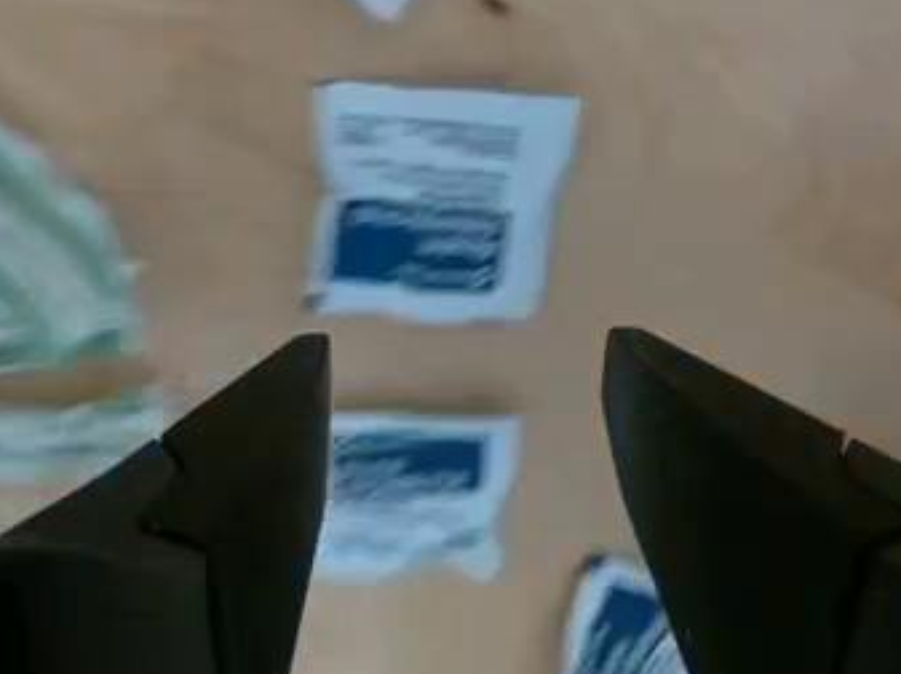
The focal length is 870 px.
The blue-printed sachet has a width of 4.6 centimeters.
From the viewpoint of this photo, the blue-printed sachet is 17.4 centimeters away.
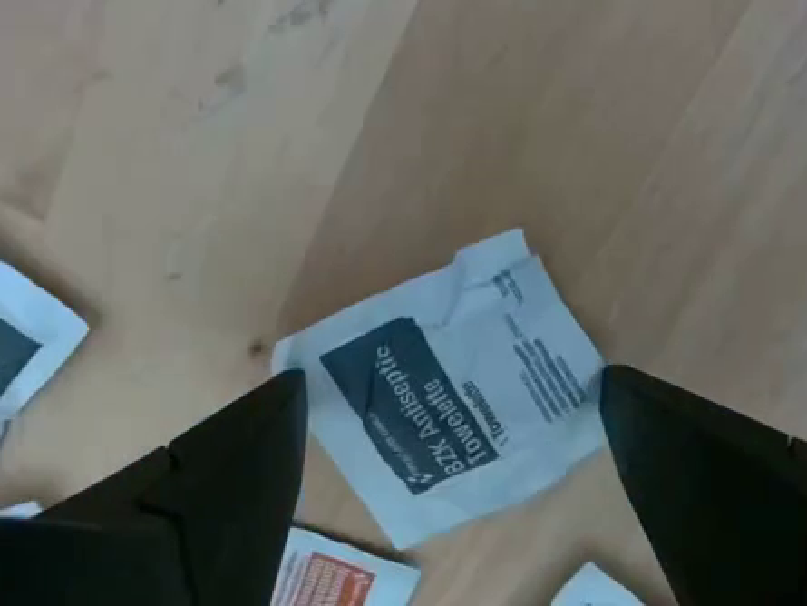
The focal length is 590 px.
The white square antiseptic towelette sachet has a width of 5.6 centimeters.
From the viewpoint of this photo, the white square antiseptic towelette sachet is 11.3 centimeters away.
